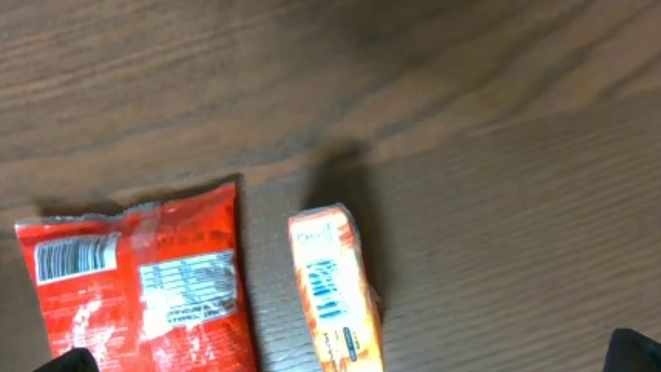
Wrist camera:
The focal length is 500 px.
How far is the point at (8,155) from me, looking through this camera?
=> roughly 10.6 in
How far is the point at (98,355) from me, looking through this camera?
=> roughly 9.3 in
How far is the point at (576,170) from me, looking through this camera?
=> roughly 10.0 in
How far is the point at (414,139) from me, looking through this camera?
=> roughly 10.2 in
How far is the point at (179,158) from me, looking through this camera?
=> roughly 10.4 in
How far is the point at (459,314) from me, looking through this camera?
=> roughly 10.0 in
